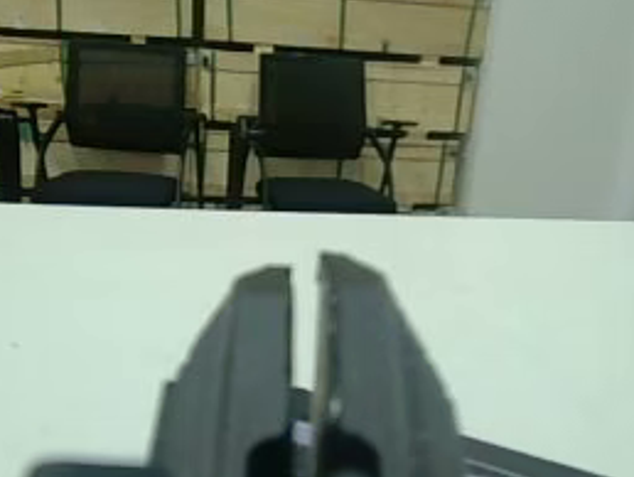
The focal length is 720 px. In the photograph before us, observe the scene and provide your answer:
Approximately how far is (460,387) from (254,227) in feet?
1.070

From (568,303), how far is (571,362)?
0.343 ft

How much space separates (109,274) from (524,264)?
11.95 inches

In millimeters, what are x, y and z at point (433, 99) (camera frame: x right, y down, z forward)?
(457, -537, 2979)

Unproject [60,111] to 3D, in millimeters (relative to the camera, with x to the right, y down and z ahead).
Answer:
(-916, -446, 2646)

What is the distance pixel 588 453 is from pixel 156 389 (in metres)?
0.177

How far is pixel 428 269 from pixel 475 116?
99.91 inches

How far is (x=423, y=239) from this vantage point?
61.2 cm

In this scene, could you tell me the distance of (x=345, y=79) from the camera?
271.2cm

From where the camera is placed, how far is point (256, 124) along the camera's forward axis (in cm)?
268.1

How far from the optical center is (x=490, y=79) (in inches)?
111.97

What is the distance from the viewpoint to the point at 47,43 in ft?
9.059

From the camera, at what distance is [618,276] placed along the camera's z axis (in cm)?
53.7

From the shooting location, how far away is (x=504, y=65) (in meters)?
2.838

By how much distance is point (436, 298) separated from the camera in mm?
456

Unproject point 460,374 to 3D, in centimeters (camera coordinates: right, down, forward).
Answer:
(6.8, 6.4, 33.9)

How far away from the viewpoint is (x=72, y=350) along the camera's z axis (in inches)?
13.28

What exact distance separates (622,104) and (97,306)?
2.827m
